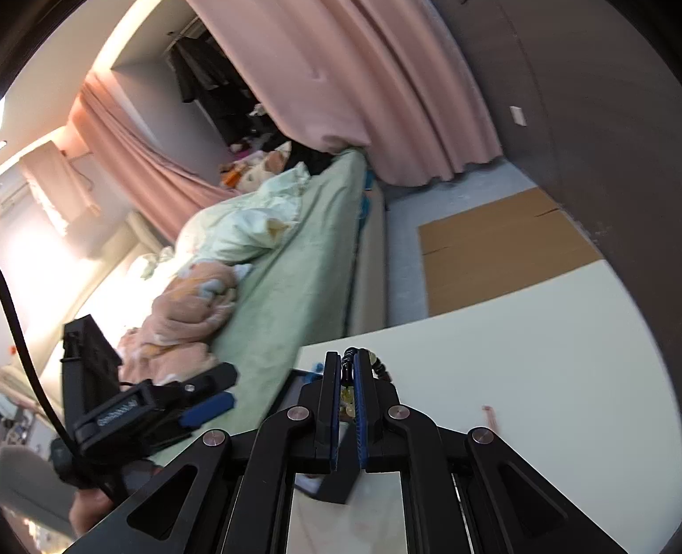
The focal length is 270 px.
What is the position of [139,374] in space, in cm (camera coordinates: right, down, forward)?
(-51.3, 24.0, 51.7)

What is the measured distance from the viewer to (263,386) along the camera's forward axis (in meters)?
0.379

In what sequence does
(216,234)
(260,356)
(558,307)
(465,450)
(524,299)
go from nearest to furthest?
(465,450)
(558,307)
(524,299)
(260,356)
(216,234)

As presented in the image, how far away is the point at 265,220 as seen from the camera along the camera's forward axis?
724mm

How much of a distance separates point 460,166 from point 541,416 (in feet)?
5.010

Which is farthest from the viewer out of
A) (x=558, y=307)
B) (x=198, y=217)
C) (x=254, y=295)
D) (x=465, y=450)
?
(x=198, y=217)

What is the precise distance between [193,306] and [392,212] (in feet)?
4.253

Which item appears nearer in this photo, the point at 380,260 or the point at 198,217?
the point at 380,260

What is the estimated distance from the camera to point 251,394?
37.7cm

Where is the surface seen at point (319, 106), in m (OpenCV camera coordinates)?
(-0.116, -0.898, 1.225)

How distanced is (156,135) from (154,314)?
1.881 metres

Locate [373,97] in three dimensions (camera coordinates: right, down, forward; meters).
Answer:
(0.168, -0.942, 1.194)

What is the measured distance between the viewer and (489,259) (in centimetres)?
90.0

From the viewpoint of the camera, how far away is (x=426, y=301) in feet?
3.079

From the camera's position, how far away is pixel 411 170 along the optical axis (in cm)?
147.2

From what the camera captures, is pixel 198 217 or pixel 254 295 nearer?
pixel 254 295

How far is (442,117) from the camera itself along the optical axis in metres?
1.197

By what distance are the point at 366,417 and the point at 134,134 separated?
92.72 inches

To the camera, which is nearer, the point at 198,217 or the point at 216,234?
the point at 216,234

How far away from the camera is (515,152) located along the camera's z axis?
43.72 inches

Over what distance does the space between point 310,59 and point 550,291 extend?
150.2 cm

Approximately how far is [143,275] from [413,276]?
1.843 m

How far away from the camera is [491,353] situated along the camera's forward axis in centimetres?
23.5
